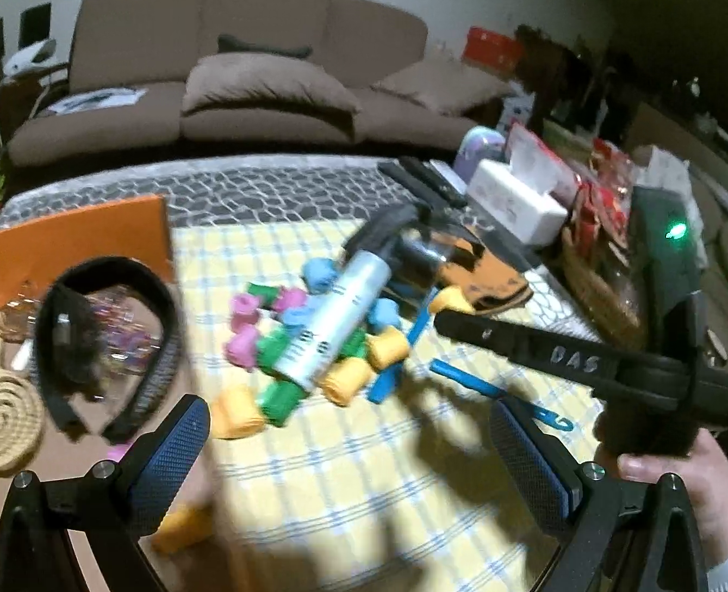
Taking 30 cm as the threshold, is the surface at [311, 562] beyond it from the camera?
no

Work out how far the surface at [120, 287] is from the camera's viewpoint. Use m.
The depth is 0.235 m.

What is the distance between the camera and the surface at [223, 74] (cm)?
Estimated at 73.4 cm.

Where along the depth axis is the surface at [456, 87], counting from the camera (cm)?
About 123.4 cm.

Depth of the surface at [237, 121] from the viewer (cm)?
81.9 cm, roughly.

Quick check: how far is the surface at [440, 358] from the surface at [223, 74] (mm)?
About 928 mm, straight-line.

